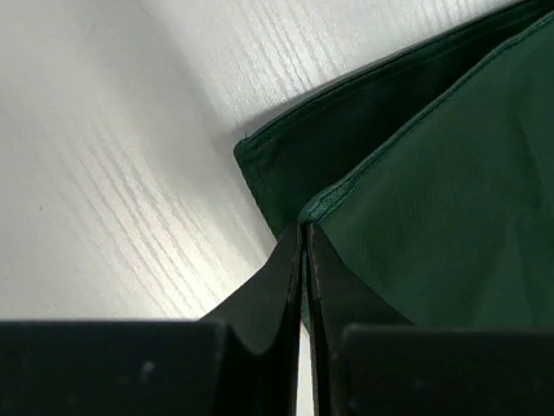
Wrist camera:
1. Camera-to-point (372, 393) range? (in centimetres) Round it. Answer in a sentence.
Point (372, 393) has a depth from the camera of 3 centimeters.
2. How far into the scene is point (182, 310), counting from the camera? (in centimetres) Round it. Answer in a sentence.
The image puts point (182, 310) at a depth of 21 centimeters.
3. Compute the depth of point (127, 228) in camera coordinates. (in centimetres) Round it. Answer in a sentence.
Point (127, 228) has a depth from the camera of 19 centimeters.
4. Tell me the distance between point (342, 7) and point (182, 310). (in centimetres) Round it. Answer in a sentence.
The distance from point (342, 7) to point (182, 310) is 13 centimeters.
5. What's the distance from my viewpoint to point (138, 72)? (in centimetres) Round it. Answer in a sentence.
The camera is separated from point (138, 72) by 17 centimeters.
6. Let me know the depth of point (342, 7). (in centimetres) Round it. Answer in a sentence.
The distance between the camera and point (342, 7) comes out to 17 centimeters.
